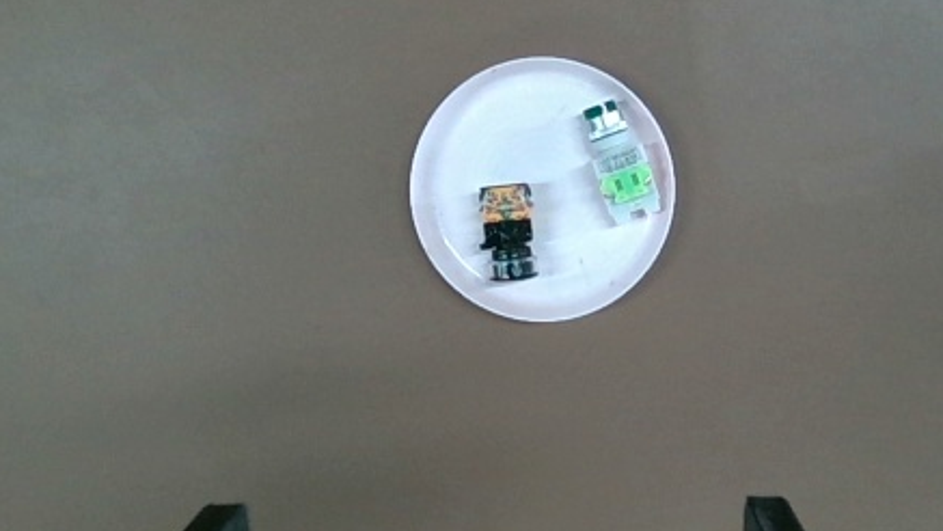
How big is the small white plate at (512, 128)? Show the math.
Actual size ≈ 18.4 cm
Edge pixels: (411, 189), (674, 189)
Size in the image = 674 - 411 = 263 px
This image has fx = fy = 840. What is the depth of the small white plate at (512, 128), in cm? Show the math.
Depth = focal length × actual size / size in the image = 840 × 18.4 / 263 = 58.8 cm
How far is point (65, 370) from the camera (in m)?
0.62
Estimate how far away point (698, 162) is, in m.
0.59
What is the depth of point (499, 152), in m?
0.59
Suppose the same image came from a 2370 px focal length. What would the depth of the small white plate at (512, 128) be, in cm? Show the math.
Depth = focal length × actual size / size in the image = 2370 × 18.4 / 263 = 165.8 cm
